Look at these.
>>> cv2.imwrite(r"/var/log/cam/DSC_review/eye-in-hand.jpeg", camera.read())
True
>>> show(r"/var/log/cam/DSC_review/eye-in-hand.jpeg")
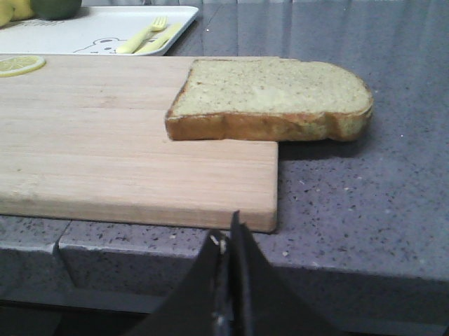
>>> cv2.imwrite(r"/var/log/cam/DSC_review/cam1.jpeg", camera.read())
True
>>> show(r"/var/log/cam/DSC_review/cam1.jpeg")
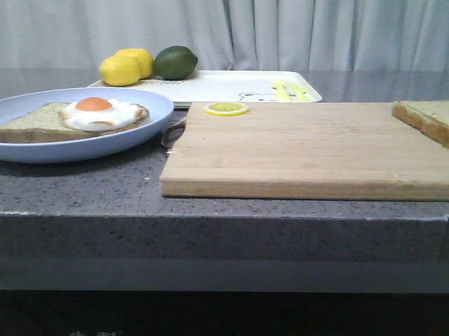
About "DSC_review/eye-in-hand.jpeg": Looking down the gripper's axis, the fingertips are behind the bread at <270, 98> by 0.150 meters.
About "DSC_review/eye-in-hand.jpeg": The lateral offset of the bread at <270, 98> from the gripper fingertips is 0.030 meters to the right.
